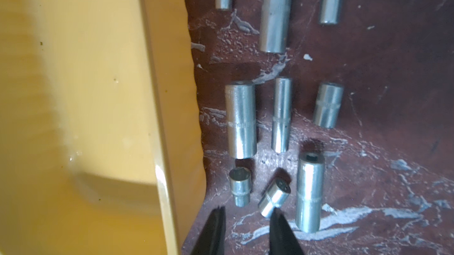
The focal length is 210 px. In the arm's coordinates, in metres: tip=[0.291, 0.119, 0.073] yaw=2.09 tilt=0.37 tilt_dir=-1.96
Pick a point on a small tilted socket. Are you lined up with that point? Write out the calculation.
Small tilted socket: at (273, 197)
Going straight down, the gripper lands at: (267, 155)
Offset right in the image ≈ 0.007 m
Offset up in the image ≈ -0.025 m
Image right, in the arm's axes = (cos(yaw), sin(yaw)) = (cos(2.09), sin(2.09)) = (-0.496, 0.868)
Image up, in the arm's axes = (-sin(yaw), cos(yaw)) = (-0.868, -0.496)
Move = offset right × image right + offset up × image up = 0.007 × (-0.496, 0.868) + (-0.025) × (-0.868, -0.496) = (0.018, 0.018) m
Target = tip + move = (0.291, 0.119) + (0.018, 0.018) = (0.309, 0.137) m
Distance to move = √(0.018² + 0.018²) = 0.025 m
Lined up (within 0.02 m)? 0.025 ≥ 0.02, so no
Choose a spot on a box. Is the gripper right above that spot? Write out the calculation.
Box: at (92, 69)
Going straight down, the gripper lands at: (267, 155)
Offset right in the image ≈ -0.145 m
Offset up in the image ≈ 0.056 m
Image right, in the arm's axes = (cos(yaw), sin(yaw)) = (cos(2.09), sin(2.09)) = (-0.496, 0.868)
Image up, in the arm's axes = (-sin(yaw), cos(yaw)) = (-0.868, -0.496)
Move = offset right × image right + offset up × image up = -0.145 × (-0.496, 0.868) + 0.056 × (-0.868, -0.496) = (0.023, -0.154) m
Target = tip + move = (0.291, 0.119) + (0.023, -0.154) = (0.314, -0.035) m
Distance to move = √(0.023² + (-0.154)²) = 0.156 m
Lined up (within 0.02 m)? 0.156 ≥ 0.02, so no
